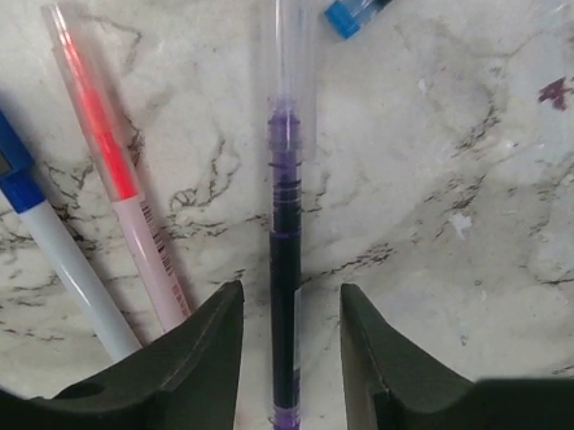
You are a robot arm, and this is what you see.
**What's the distance from my viewpoint to the white pen seen at <71, 270>?**
6.1 inches

**Next, the distance between the spot at pixel <564, 74> and the red pen seen at <110, 166>.**
5.2 inches

**How far into the scene is the dark purple pen seen at <281, 250>, counting from the camera?**
5.9 inches

**Camera-wise, the spot at pixel <58, 30> or the spot at pixel <555, 276>, which is closer?**
the spot at pixel <58, 30>

